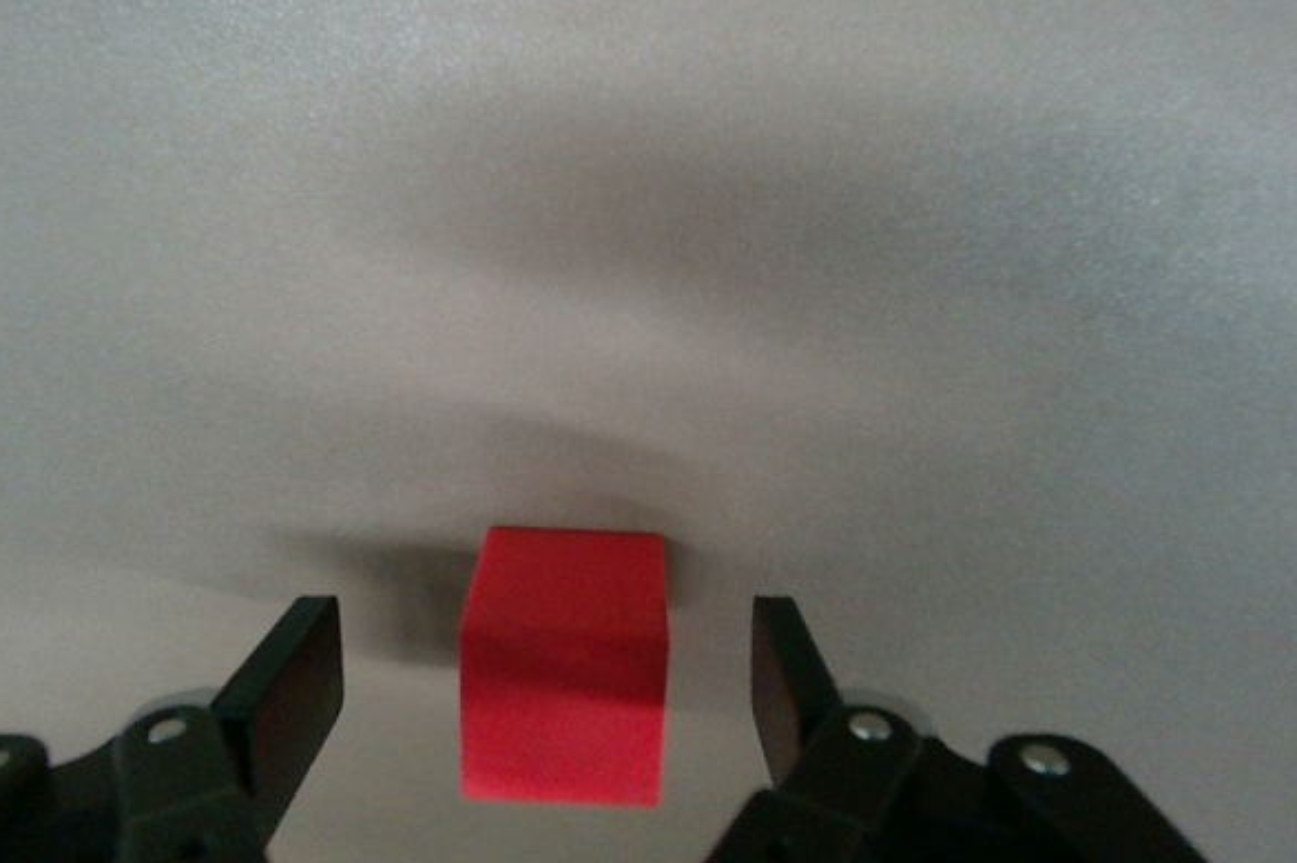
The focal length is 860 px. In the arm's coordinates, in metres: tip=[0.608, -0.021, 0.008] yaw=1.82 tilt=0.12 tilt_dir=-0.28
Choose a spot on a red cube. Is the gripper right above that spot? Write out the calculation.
Red cube: at (565, 607)
Spot straight below the gripper: (545, 665)
Error right in the picture ~ 0.006 m
Error up in the picture ~ 0.022 m
Picture right, in the arm's axes = (cos(yaw), sin(yaw)) = (cos(1.82), sin(1.82)) = (-0.247, 0.969)
Picture up, in the arm's axes = (-sin(yaw), cos(yaw)) = (-0.969, -0.247)
Move = error right * picture right + error up * picture up = 0.006 * (-0.247, 0.969) + 0.022 * (-0.969, -0.247) = (-0.023, 0.000) m
Target = tip + move = (0.608, -0.021) + (-0.023, 0.000) = (0.585, -0.021) m
Distance to move = sqrt((-0.023)**2 + 0.000**2) = 0.023 m
Lined up (within 0.02 m)? 0.023 >= 0.02, so no
